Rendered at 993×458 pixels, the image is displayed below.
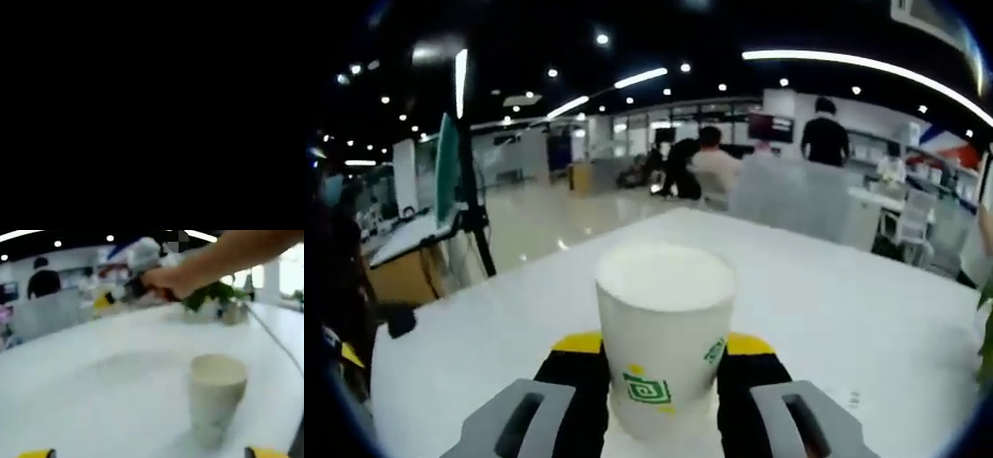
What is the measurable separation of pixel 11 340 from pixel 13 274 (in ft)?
14.742

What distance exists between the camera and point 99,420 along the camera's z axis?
269 mm

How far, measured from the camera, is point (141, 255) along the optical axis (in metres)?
0.346

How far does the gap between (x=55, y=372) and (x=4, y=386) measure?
0.189m

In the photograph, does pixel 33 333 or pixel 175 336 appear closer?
pixel 175 336

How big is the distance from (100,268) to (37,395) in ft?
17.897

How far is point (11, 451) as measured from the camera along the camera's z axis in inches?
7.40

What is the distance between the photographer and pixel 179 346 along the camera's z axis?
565mm

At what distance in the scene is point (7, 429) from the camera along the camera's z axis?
0.237 m

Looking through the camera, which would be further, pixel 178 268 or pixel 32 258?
pixel 32 258

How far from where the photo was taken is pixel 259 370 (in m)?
0.380

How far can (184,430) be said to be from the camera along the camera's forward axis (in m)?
0.236

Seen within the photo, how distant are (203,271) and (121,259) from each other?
18.802ft

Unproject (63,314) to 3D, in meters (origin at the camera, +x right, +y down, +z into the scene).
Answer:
(-0.588, -0.213, 1.087)

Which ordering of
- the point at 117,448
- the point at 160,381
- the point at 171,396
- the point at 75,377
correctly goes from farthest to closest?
the point at 75,377
the point at 160,381
the point at 171,396
the point at 117,448

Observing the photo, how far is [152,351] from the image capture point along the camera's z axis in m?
0.543

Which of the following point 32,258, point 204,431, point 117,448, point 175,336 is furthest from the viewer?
point 32,258

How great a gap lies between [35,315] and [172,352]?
952 mm

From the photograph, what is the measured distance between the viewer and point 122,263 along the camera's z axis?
5.357 m

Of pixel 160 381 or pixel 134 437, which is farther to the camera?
pixel 160 381

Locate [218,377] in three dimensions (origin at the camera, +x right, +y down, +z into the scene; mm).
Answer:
(69, 32, 174)

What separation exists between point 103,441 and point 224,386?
0.608ft

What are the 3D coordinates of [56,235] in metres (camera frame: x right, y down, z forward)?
(-2.503, -3.113, 3.713)
